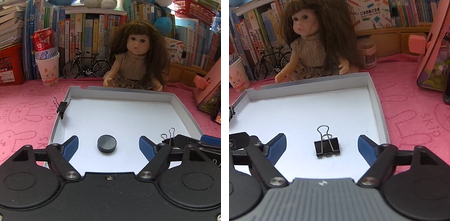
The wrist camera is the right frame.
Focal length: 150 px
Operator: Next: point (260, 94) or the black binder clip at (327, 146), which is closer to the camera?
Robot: black binder clip at (327, 146)
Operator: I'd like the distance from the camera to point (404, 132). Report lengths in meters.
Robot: 0.228
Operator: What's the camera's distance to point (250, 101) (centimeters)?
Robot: 36.2
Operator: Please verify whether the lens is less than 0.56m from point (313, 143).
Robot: yes
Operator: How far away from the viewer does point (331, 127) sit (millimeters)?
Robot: 259
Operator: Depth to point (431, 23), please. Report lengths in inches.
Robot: 15.9
